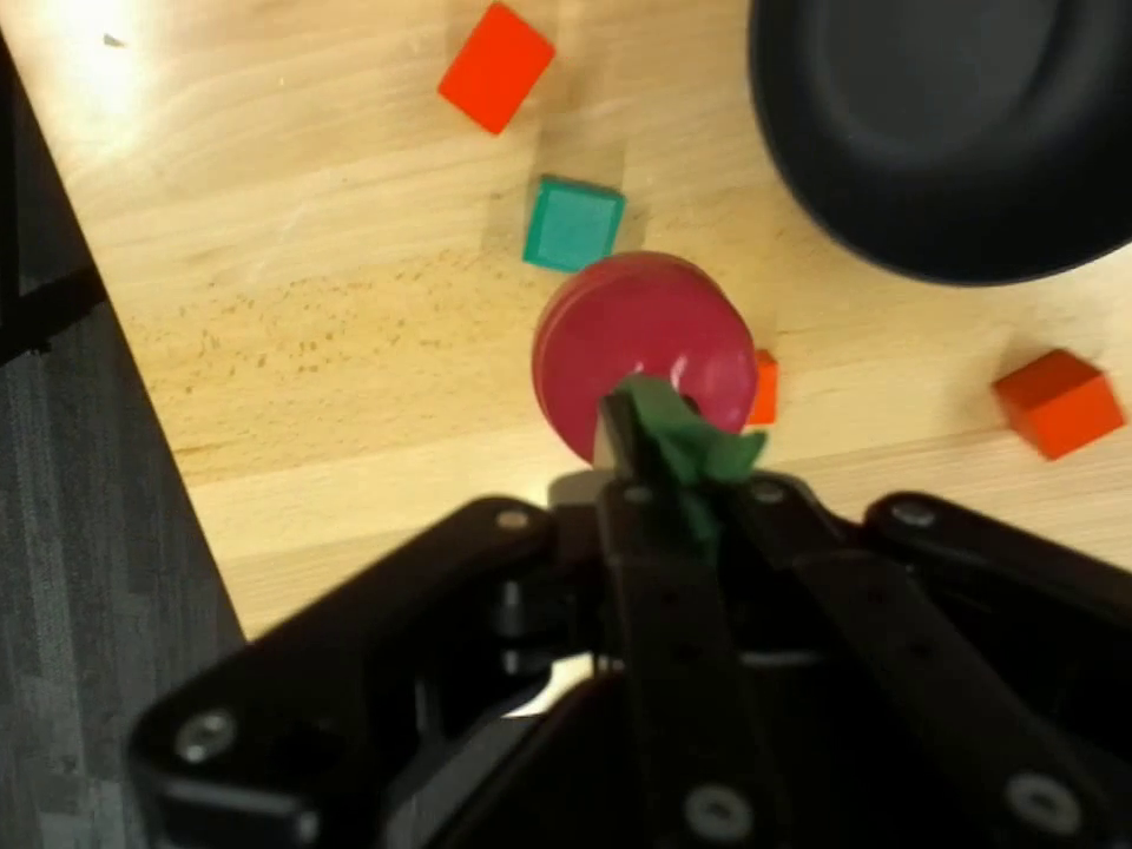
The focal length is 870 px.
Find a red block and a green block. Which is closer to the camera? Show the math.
Red block: at (506, 54), depth: about 29.9 cm
Green block: at (580, 210), depth: about 33.2 cm
Comparison: 29.9 < 33.2
Closer to the camera: red block
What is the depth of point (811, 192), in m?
0.299
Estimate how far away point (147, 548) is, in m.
1.456
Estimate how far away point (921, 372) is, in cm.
38.1
